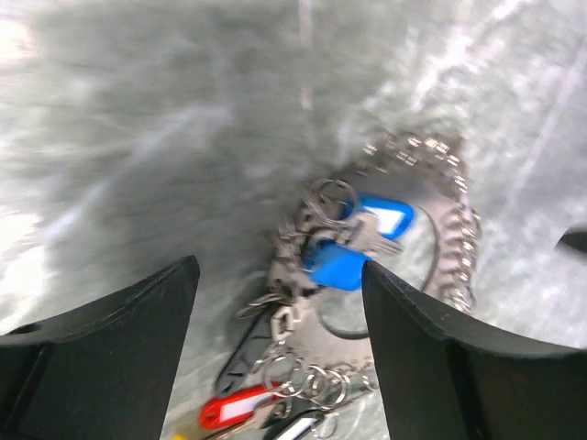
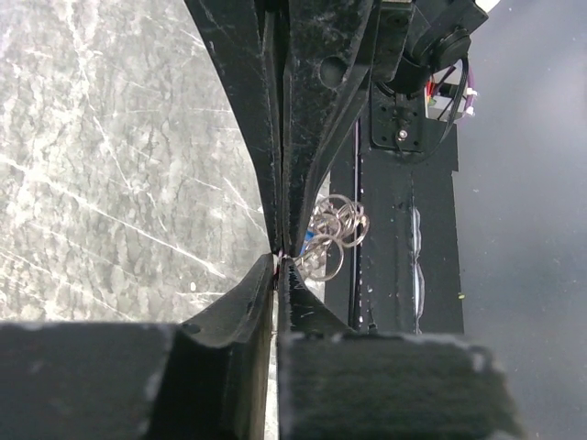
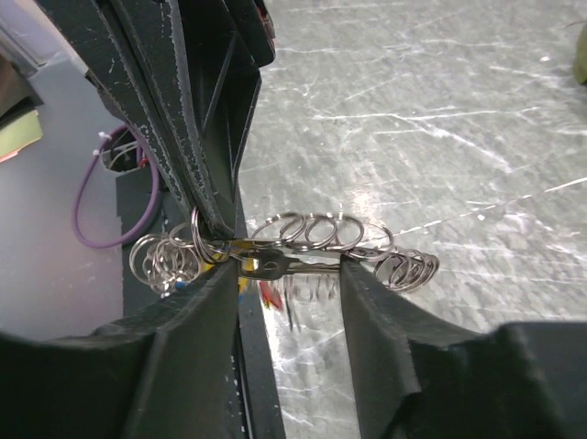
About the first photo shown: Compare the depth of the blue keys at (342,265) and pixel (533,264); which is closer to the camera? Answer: blue keys at (342,265)
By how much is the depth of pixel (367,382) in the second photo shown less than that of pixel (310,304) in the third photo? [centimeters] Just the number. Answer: 34.7
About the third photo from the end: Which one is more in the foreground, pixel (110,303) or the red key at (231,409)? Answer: pixel (110,303)
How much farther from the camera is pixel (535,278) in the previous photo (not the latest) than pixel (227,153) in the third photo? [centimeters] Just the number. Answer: 27.2
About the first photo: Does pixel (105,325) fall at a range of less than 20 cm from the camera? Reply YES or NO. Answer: YES
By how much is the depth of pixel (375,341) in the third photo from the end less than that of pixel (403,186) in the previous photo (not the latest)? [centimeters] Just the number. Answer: 29.6
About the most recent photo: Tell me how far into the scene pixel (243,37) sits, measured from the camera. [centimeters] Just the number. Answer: 14.8
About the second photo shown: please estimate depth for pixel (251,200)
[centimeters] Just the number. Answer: 38.9
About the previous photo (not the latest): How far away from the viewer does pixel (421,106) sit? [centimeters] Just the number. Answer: 44.3
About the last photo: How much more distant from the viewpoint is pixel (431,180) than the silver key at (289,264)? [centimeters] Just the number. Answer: 26.2
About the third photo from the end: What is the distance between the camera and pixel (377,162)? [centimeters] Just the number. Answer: 17.6
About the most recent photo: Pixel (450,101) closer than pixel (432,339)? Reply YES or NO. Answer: NO
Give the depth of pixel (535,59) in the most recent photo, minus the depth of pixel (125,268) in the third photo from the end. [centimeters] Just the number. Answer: 33.1
